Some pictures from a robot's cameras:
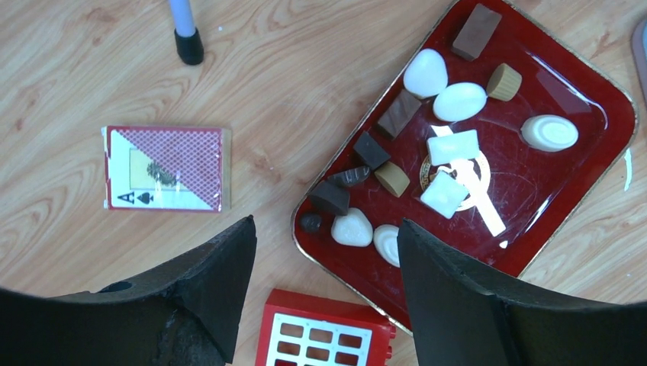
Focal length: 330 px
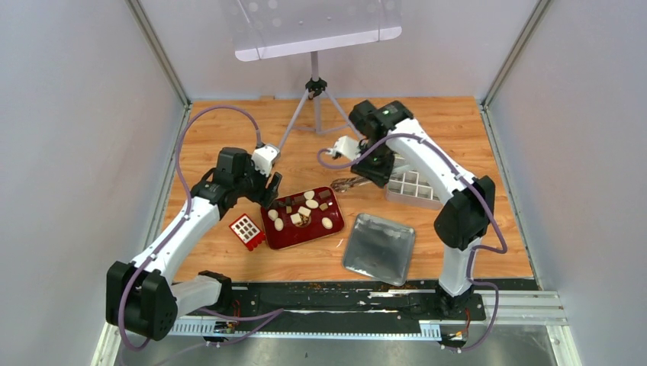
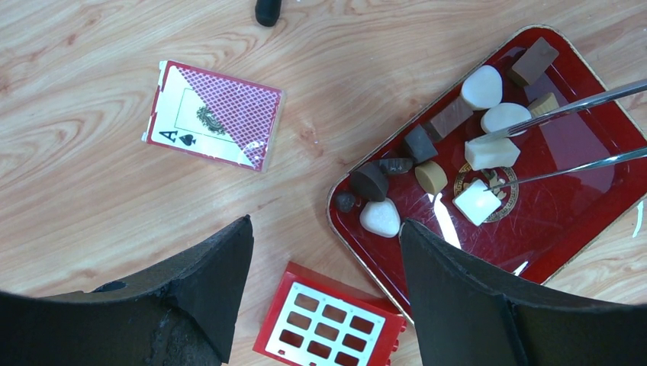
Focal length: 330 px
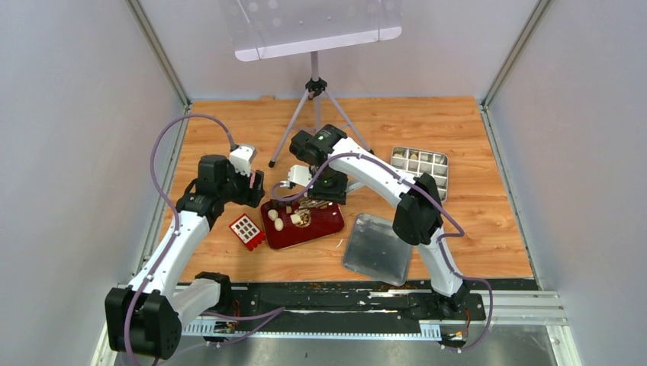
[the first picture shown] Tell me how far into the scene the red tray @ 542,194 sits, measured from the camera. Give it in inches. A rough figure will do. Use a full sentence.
The estimated depth of the red tray @ 542,194 from the camera is 10 inches.
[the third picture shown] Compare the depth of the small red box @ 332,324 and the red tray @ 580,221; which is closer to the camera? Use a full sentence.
The nearer to the camera, of the small red box @ 332,324 and the red tray @ 580,221, is the small red box.
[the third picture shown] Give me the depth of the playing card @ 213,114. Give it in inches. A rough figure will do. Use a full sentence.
From the lens, the playing card @ 213,114 is about 10 inches away.
